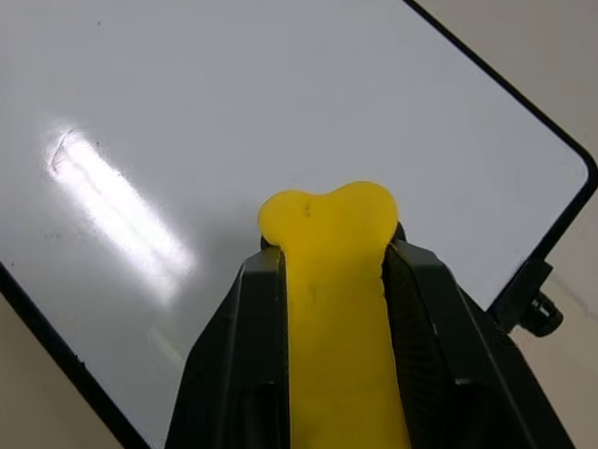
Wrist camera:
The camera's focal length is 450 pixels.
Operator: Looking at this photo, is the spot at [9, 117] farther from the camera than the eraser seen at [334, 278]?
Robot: yes
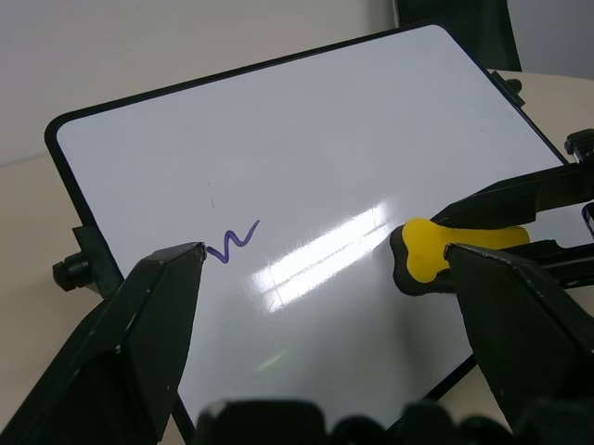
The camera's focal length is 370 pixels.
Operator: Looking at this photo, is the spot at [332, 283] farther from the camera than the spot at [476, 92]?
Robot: no
